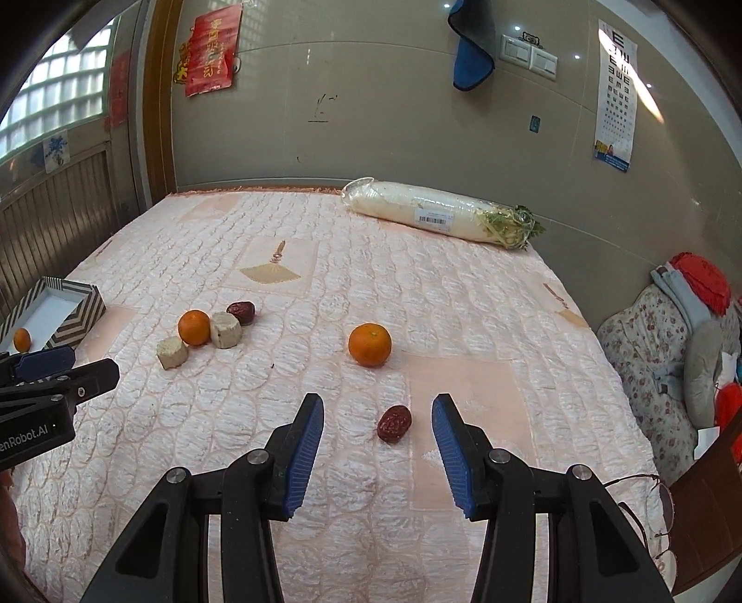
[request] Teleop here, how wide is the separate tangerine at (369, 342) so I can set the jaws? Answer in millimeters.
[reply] That'd be about 34 millimeters.
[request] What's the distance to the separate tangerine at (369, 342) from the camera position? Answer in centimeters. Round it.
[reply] Somewhere near 22 centimeters.
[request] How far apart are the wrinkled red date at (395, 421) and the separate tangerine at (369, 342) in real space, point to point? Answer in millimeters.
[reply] 66 millimeters or so.
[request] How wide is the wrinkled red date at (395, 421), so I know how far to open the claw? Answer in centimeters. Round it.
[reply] It measures about 2 centimeters.
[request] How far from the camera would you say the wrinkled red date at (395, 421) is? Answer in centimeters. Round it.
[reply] Around 18 centimeters.
